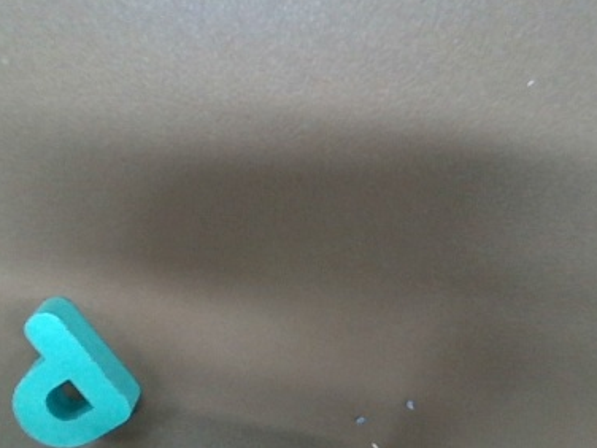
distance from camera to pixel (10, 121) (centimetres) = 12
depth at pixel (466, 167) (centimetres) = 13
lens-to-pixel (412, 118) distance (centimetres) = 12
depth of pixel (534, 345) (centimetres) = 14
pixel (237, 445) distance from lens (centimetres) = 14
pixel (350, 191) depth (centimetres) = 13
